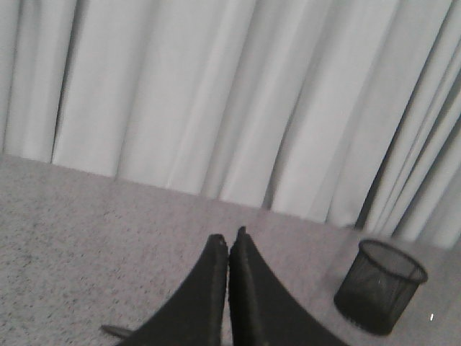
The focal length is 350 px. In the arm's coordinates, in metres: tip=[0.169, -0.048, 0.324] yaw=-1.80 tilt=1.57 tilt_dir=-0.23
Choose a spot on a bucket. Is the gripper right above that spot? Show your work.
Bucket: at (379, 286)
Going straight down, the gripper lands: below the picture
Gap right in the picture ≈ 0.261 m
Gap up in the picture ≈ 0.267 m
Picture right, in the arm's axes = (cos(yaw), sin(yaw)) = (cos(-1.80), sin(-1.80)) = (-0.227, -0.974)
Picture up, in the arm's axes = (-sin(yaw), cos(yaw)) = (0.974, -0.227)
Move = gap right × picture right + gap up × picture up = 0.261 × (-0.227, -0.974) + 0.267 × (0.974, -0.227) = (0.201, -0.315) m
Target = tip + move = (0.169, -0.048) + (0.201, -0.315) = (0.370, -0.363) m
Distance to move = √(0.201² + (-0.315)²) = 0.374 m
Lined up (within 0.02 m)? 0.374 ≥ 0.02, so no
